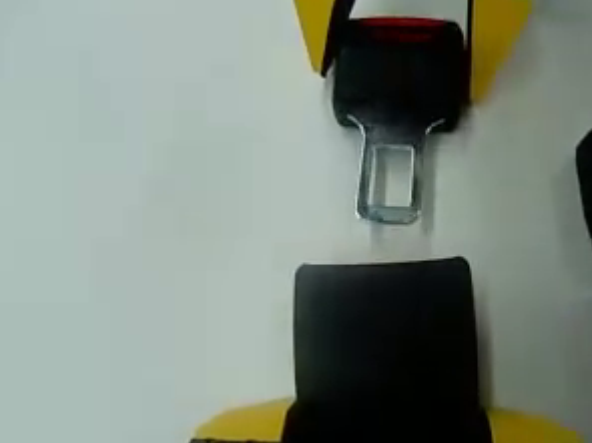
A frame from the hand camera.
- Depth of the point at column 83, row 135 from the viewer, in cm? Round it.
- Maybe 20 cm.
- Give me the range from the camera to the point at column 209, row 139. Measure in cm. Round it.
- It's about 18 cm away.
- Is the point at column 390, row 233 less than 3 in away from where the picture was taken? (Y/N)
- N
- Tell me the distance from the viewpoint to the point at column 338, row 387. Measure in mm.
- The depth is 97 mm.
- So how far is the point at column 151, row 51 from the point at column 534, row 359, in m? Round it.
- The distance is about 0.23 m.
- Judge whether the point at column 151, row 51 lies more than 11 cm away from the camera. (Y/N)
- Y
